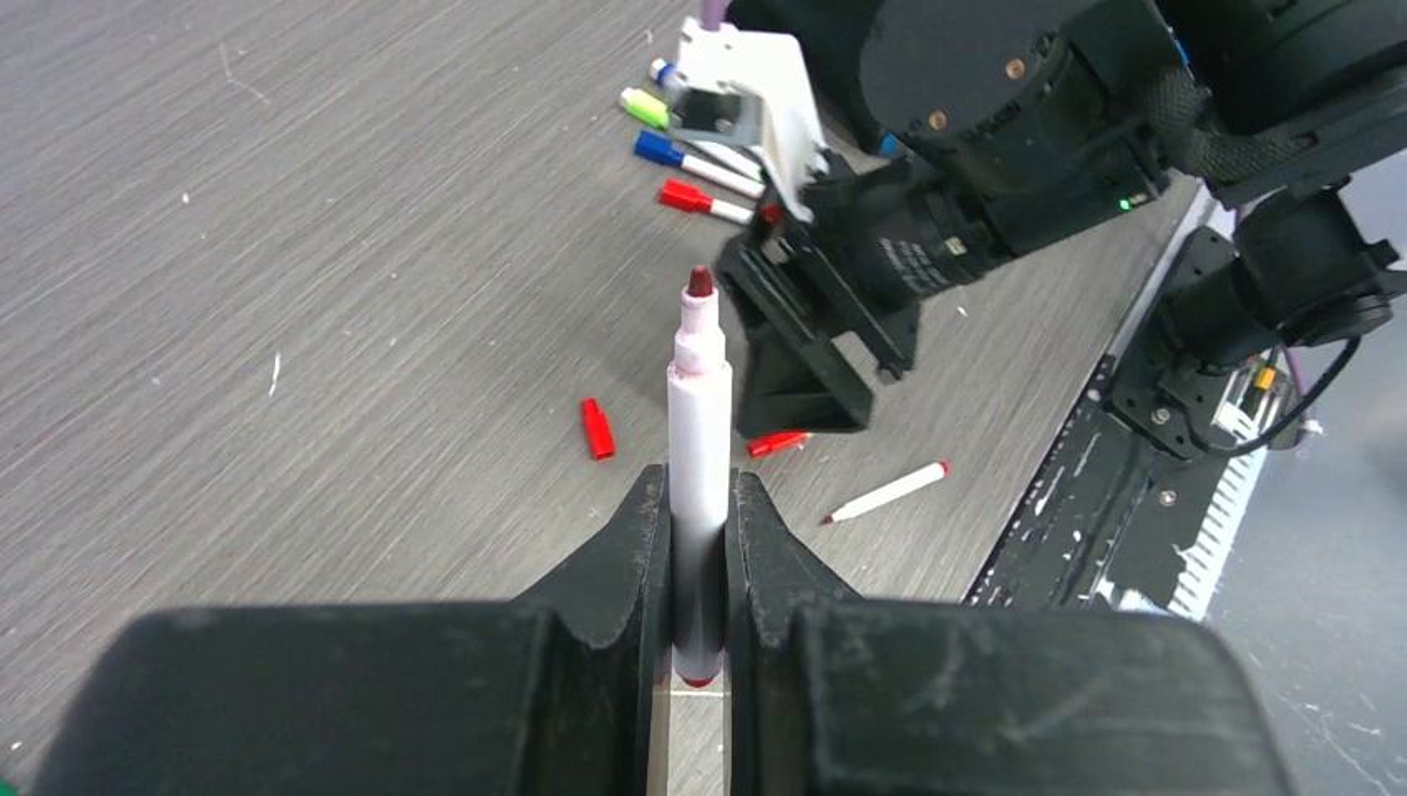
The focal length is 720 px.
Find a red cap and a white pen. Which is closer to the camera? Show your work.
Red cap: pixel (593, 418), depth ≈ 39.5 cm
White pen: pixel (701, 373), depth ≈ 10.0 cm
Compare the depths: 10.0 < 39.5
Answer: white pen
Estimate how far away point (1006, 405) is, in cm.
46.5
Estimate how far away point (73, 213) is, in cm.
38.9
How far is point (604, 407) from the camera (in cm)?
41.0
